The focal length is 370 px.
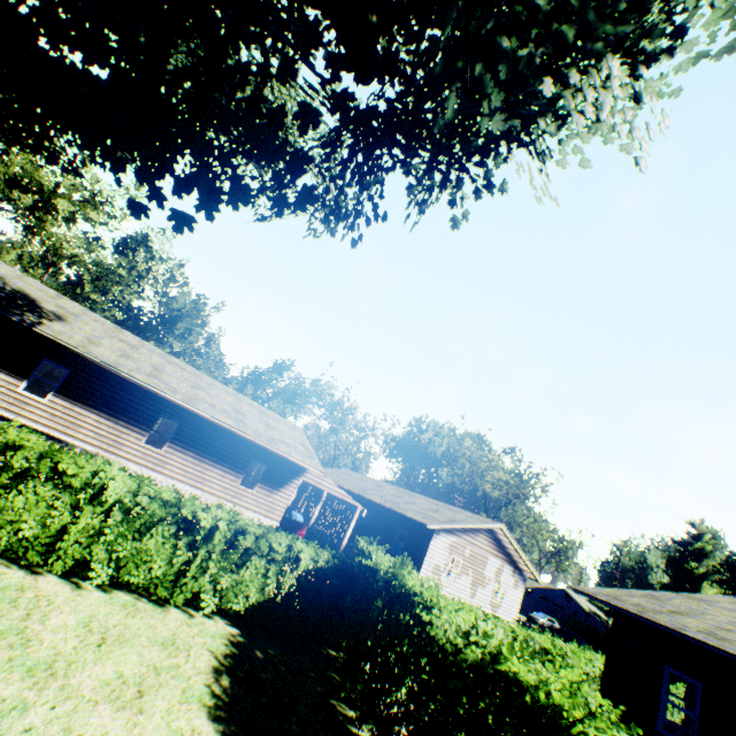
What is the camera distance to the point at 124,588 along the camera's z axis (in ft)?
27.5

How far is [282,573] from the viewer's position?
9.85m

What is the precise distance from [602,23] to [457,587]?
26.3 metres

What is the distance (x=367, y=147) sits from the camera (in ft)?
28.0

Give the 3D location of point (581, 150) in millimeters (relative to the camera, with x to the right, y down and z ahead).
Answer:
(4982, -5089, 8594)

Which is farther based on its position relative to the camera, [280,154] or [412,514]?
[412,514]

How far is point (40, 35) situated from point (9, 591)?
11.3 m

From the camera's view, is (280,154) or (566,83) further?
(280,154)

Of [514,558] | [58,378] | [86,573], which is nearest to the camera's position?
[86,573]

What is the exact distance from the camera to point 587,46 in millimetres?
6566

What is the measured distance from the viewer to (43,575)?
737cm

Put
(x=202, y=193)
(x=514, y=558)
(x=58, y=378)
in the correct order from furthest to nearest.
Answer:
(x=514, y=558) → (x=58, y=378) → (x=202, y=193)

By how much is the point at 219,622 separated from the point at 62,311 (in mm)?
16834

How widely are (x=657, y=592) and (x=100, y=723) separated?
17.0 metres

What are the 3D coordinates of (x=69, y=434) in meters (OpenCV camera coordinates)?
(-12.78, 2.83, 15.77)

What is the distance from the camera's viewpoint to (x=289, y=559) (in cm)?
995

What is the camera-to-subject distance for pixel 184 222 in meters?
9.48

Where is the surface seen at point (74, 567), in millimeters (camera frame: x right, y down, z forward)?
(-6556, 4452, 8211)

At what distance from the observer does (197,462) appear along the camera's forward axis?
18297 millimetres

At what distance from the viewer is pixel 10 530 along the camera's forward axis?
7102mm

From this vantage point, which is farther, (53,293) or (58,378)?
(58,378)

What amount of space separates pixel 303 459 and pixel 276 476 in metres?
1.78

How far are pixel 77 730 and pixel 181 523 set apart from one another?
4121 mm
